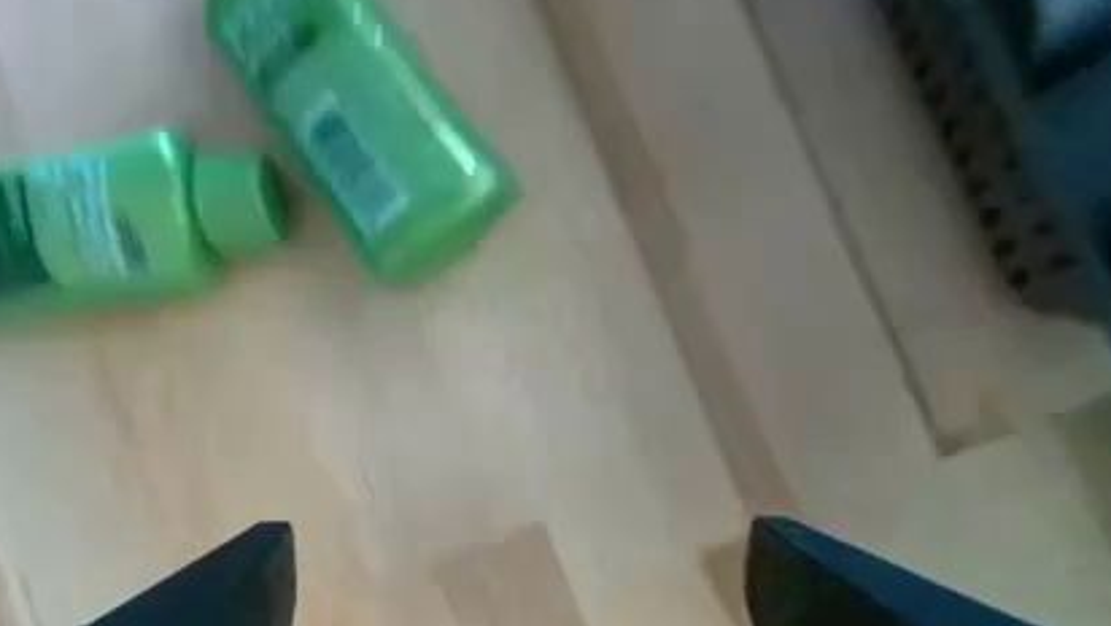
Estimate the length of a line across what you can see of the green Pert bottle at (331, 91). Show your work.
Actual size ≈ 3.4 cm
Endpoints: (277, 128), (409, 39)
Apparent size = √((409 − 277)² + (128 − 39)²) = 159 px
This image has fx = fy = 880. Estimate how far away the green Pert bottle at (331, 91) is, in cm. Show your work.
Distance = focal length × actual size ÷ apparent size = 880 × 3.4 ÷ 159 = 18.8 cm
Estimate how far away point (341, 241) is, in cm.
21.4
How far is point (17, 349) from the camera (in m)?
0.23
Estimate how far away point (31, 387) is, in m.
0.22
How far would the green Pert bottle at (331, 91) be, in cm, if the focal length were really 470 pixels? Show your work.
Distance = focal length × actual size ÷ apparent size = 470 × 3.4 ÷ 159 = 10.1 cm
